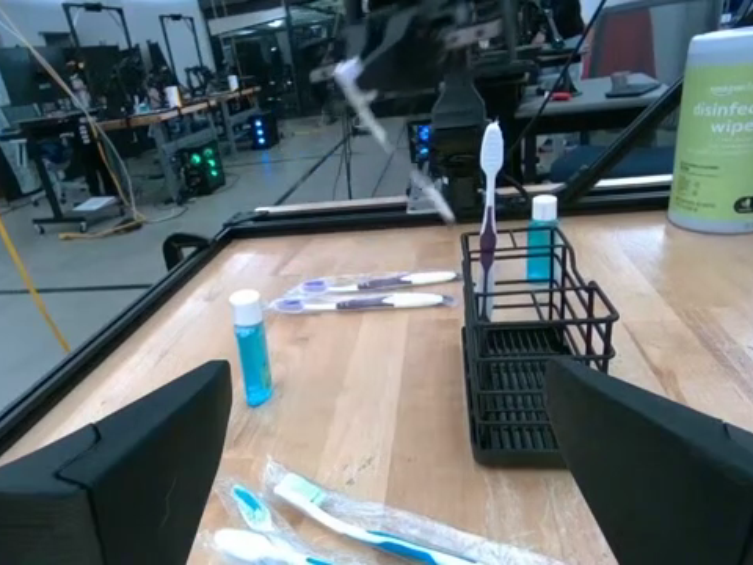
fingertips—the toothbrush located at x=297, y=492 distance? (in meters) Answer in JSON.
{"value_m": 0.23}
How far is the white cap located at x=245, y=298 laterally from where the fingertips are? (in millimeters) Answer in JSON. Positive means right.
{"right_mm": -82}
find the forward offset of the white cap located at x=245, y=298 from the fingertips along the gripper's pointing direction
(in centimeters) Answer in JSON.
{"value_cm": 27}
